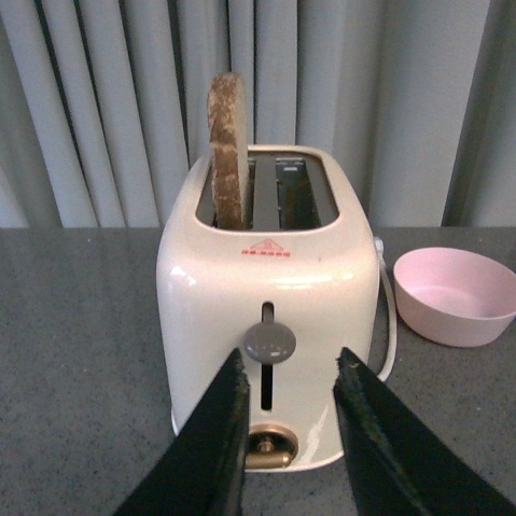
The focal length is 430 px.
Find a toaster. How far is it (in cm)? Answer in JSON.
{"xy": [283, 289], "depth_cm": 20.6}
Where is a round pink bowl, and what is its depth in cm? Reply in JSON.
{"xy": [458, 297], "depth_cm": 44.5}
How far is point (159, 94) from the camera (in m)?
0.50
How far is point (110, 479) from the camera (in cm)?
28.4
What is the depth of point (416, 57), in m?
0.48
